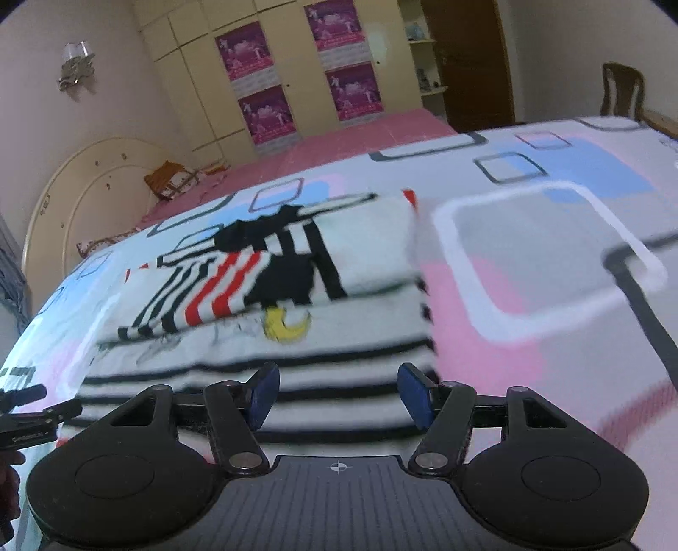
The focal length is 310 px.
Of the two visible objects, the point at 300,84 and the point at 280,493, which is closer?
the point at 280,493

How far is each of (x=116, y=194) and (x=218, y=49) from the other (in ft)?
4.89

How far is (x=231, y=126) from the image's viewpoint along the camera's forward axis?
2333 millimetres

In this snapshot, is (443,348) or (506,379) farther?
(443,348)

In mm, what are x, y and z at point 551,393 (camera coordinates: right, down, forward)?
(164, 75, 188)

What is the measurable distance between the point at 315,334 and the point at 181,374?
0.15 metres

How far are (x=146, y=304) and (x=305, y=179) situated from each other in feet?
1.35

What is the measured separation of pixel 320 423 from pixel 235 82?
272.1 centimetres

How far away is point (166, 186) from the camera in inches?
71.84

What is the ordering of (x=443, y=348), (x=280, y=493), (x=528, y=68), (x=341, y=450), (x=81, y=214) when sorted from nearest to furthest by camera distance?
(x=280, y=493) < (x=341, y=450) < (x=443, y=348) < (x=81, y=214) < (x=528, y=68)

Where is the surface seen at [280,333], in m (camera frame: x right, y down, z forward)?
(-0.054, 0.041, 0.317)

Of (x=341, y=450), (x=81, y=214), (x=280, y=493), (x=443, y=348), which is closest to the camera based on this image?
(x=280, y=493)

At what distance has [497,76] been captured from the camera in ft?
7.67

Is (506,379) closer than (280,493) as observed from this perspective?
No

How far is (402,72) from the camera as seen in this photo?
2101 millimetres

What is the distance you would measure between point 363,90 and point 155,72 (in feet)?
5.90

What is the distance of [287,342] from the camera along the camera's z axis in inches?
12.01

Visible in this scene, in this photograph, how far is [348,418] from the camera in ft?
0.74

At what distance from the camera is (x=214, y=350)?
324mm

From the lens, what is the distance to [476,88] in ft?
8.01

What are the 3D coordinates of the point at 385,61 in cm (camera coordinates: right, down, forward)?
(42.1, -187.0, 204.0)

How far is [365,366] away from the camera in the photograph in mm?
259

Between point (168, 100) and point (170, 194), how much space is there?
1062mm
